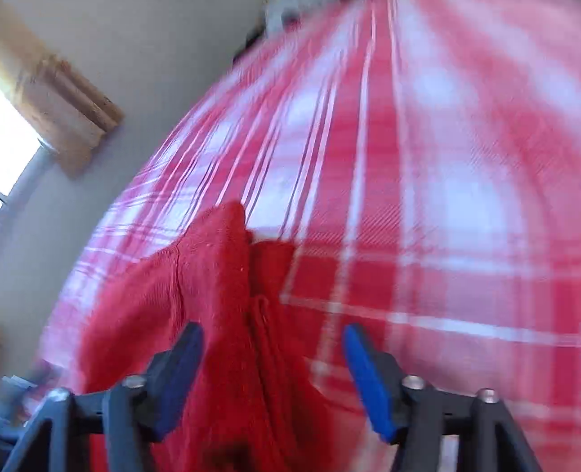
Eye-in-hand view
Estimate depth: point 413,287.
0.144 m

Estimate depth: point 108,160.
1.183 m

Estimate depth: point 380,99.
0.266 m

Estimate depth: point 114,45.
1.085 m

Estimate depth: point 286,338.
0.158 m

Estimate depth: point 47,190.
0.981 m

